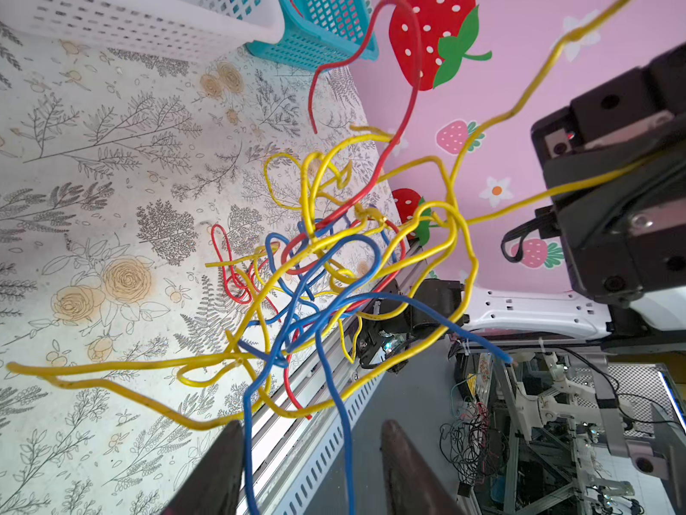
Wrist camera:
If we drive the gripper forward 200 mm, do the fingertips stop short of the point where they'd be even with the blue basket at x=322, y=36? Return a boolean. True
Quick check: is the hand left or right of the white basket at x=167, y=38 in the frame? right
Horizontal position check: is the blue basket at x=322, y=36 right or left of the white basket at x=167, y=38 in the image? right
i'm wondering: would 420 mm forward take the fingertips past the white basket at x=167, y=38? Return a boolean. True
